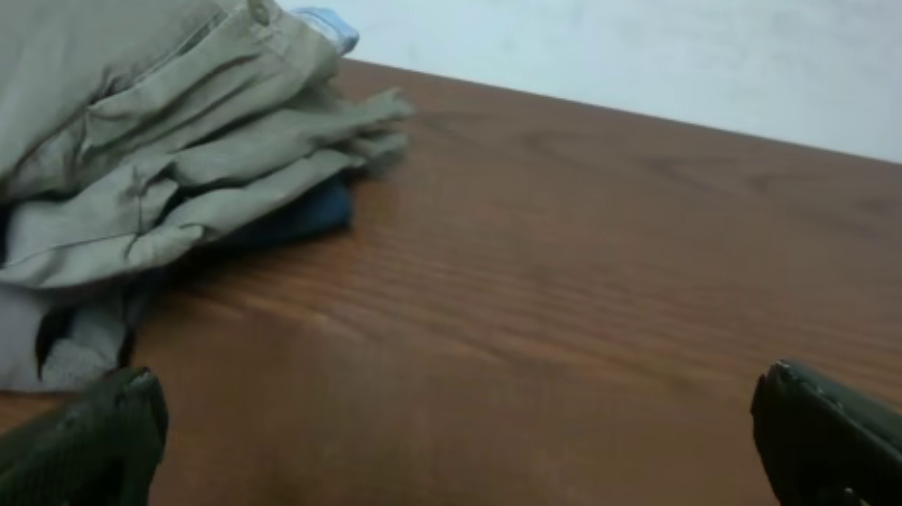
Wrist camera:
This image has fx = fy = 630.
### Along the gripper's pointing direction, how far is the fingertip plane from the fabric at (116, 114) in centimeters?
16.5 centimetres.

### How far must the arm move sideways so the gripper is aligned with the fabric at (116, 114) in centimeters?
13.9 centimetres to the left.

